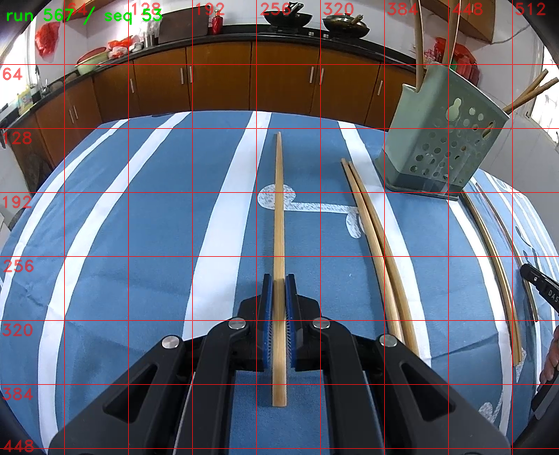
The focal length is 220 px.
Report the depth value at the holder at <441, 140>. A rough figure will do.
Roughly 0.15 m.
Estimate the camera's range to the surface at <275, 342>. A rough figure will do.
0.11 m or so.
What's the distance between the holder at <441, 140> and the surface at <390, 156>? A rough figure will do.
It's about 0.06 m.
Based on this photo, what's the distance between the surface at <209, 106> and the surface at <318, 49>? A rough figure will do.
roughly 0.74 m
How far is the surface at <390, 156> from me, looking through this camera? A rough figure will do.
Close to 0.20 m.
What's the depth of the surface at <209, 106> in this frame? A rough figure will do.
Around 1.14 m.
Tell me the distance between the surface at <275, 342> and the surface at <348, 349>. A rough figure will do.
About 0.05 m apart.
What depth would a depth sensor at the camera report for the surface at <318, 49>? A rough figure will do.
About 0.88 m.
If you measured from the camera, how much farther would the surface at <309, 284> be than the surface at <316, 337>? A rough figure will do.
0.06 m.
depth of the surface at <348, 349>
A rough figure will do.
I'd say 0.06 m.
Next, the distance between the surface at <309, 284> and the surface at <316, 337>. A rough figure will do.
Around 0.06 m, point to point.
